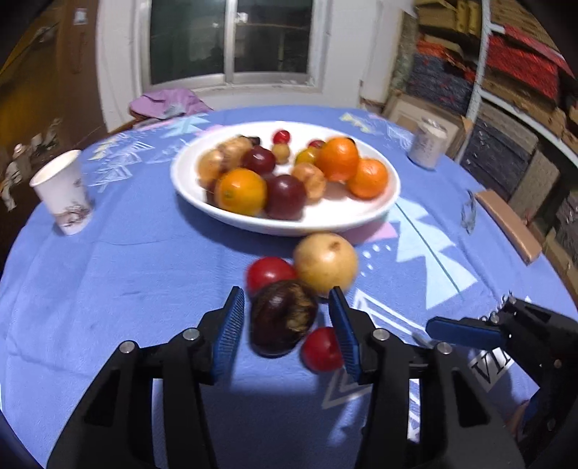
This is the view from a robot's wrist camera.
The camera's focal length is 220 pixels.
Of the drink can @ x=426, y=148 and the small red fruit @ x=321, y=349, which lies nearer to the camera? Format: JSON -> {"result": "small red fruit"}
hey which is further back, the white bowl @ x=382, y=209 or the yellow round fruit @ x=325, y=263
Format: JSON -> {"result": "white bowl"}
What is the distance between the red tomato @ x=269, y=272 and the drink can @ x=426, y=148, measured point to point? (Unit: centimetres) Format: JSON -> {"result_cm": 37}
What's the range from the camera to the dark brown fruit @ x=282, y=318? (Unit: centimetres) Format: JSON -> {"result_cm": 11}
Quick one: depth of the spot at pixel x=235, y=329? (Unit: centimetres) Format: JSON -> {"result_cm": 10}
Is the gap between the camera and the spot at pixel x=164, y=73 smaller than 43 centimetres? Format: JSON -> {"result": false}
